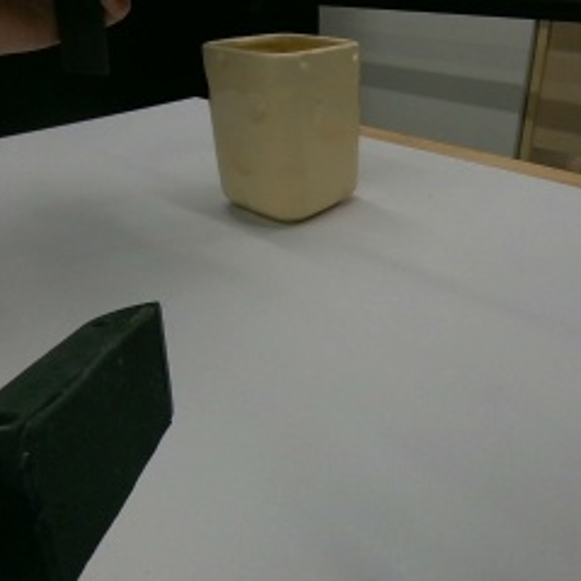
The estimated width of the cup at x=284, y=78 is 9.6cm.
Looking through the camera, the cup at x=284, y=78 is about 30.6cm away.
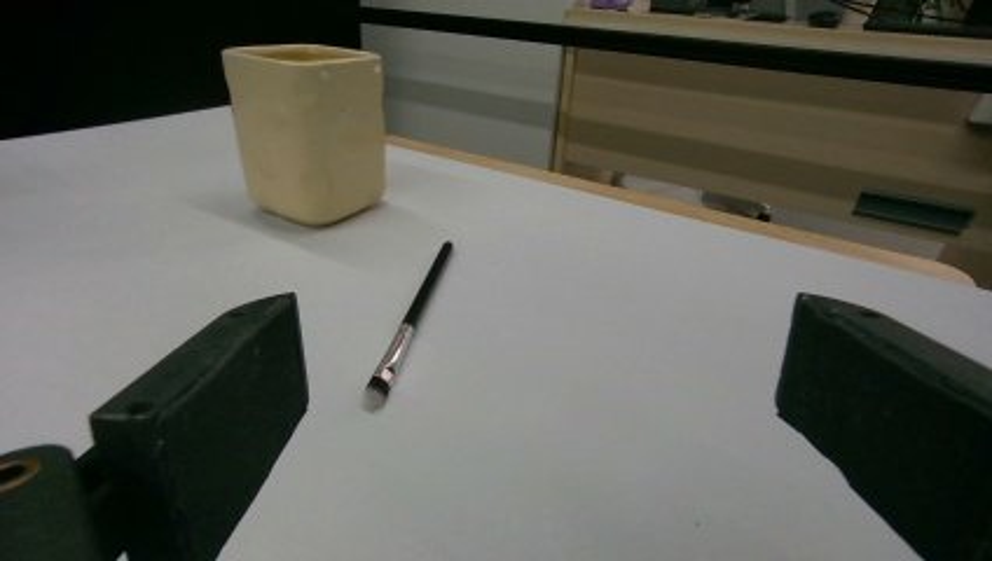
Looking through the camera, the black bar at x=962, y=75 is about 82.6cm away.
